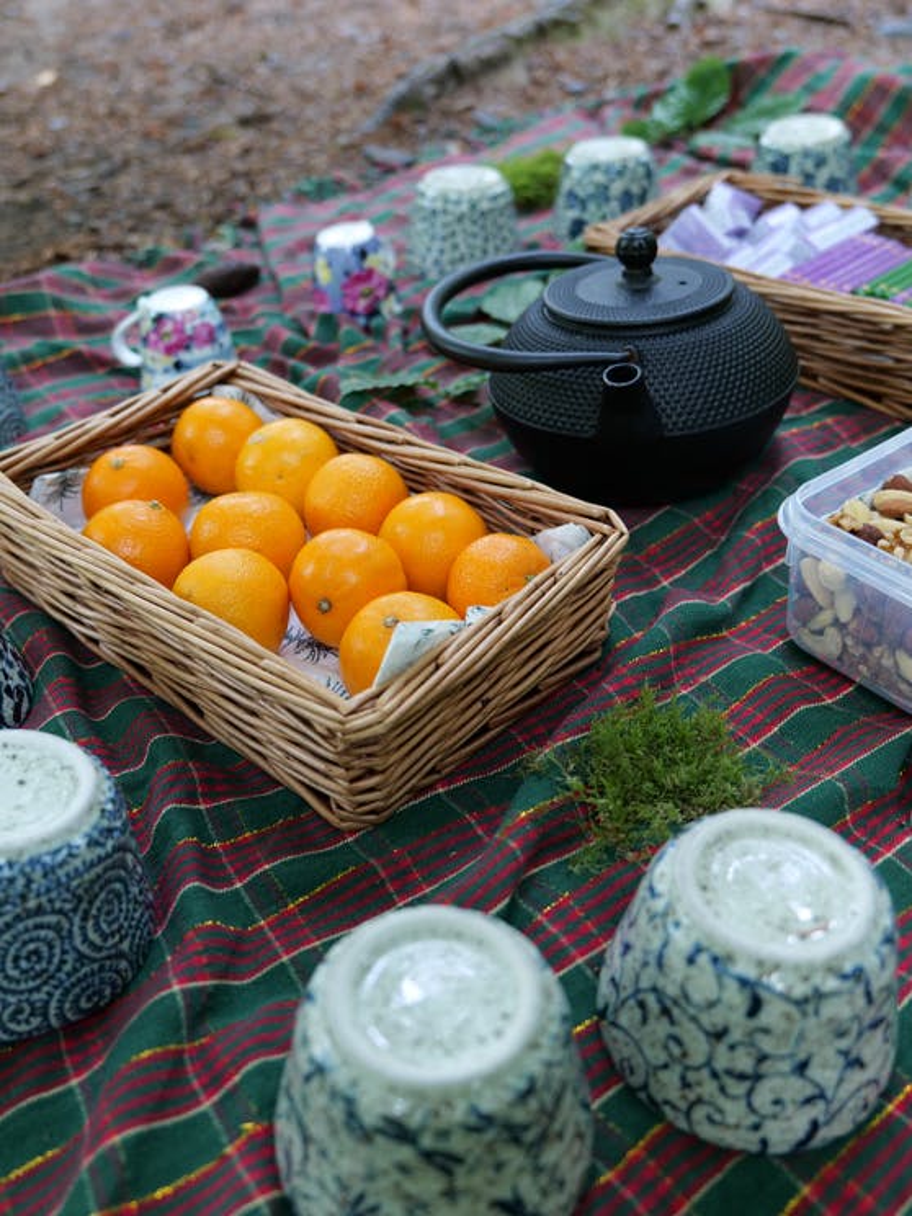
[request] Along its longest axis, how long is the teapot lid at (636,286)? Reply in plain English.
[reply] Based on the photo, the length of the teapot lid at (636,286) is estimated at 9.7 cm.
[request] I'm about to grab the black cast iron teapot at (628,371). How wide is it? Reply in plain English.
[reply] The real-world width of the black cast iron teapot at (628,371) is close to 18.8 cm.
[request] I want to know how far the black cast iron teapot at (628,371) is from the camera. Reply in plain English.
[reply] From where the picture was taken, the black cast iron teapot at (628,371) is about 90.0 cm away.
